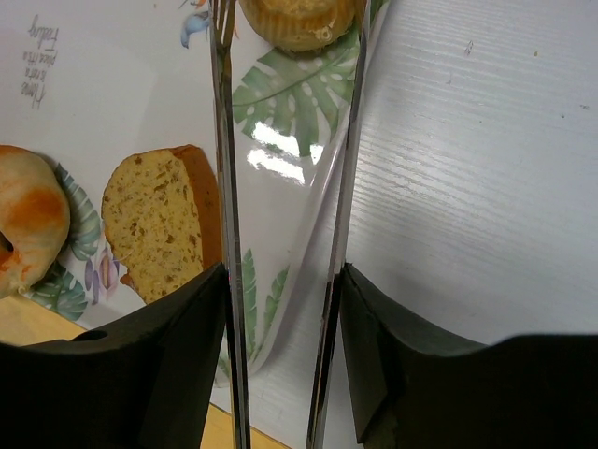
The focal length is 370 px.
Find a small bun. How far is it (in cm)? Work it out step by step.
Location: (299, 21)
Endpoints: (251, 26), (350, 26)
Size in the image = 350 - 251 = 99 px
Real size ≈ 5.4 cm
Depth = focal length · real size / size in the image = 370 · 5.4 / 99 = 20.2 cm
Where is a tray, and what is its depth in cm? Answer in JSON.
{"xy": [94, 113], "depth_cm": 25.0}
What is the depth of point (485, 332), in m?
0.194
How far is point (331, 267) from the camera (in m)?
0.215
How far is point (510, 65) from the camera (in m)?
0.187
